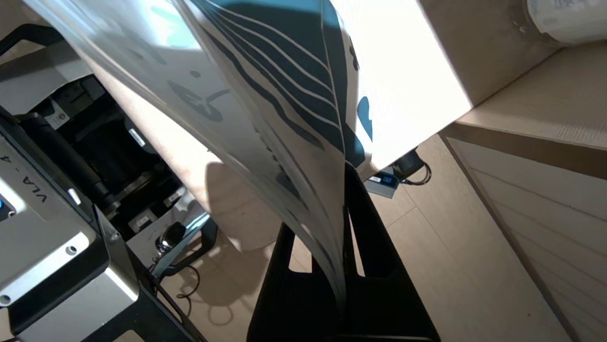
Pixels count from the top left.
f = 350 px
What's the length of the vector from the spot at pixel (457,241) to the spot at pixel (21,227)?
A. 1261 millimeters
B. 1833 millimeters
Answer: A
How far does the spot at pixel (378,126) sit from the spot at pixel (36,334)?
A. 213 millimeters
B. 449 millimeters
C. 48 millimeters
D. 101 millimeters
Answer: B
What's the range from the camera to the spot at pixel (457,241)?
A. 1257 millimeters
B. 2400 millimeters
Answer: A
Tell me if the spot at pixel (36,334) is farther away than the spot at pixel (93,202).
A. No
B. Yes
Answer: A
